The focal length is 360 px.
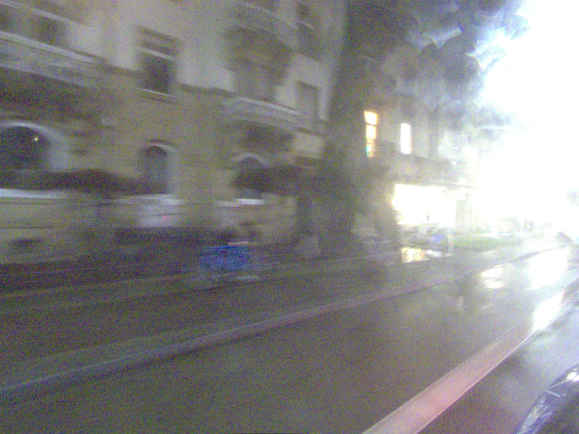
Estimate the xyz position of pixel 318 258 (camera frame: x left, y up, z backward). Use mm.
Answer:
(-733, -996, -9126)

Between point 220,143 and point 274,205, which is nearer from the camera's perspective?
point 220,143

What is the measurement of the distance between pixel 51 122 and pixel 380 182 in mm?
16541

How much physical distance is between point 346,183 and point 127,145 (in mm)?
7136

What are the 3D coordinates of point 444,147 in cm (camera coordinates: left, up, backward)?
(-1110, 482, -2652)

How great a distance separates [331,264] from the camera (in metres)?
9.03

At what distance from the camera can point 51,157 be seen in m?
10.4

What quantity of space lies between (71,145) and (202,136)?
4.57 meters

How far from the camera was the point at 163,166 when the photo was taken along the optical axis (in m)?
12.9

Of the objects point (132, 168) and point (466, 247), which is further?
point (466, 247)

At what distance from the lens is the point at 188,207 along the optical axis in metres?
12.9

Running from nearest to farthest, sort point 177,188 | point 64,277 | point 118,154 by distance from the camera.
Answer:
1. point 64,277
2. point 118,154
3. point 177,188

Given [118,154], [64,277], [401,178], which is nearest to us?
[64,277]

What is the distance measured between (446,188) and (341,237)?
20321 mm

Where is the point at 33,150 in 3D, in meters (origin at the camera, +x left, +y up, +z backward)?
(10.24, 2.56, -13.76)

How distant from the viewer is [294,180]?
11467 millimetres

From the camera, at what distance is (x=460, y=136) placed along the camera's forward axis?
28.5 metres

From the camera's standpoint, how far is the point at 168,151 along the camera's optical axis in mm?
13036

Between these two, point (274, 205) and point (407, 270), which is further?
point (274, 205)

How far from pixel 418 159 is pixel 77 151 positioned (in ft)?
65.8

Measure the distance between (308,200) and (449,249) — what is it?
729 cm

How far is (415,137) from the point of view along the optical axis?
78.1 ft

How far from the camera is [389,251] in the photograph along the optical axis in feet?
34.9
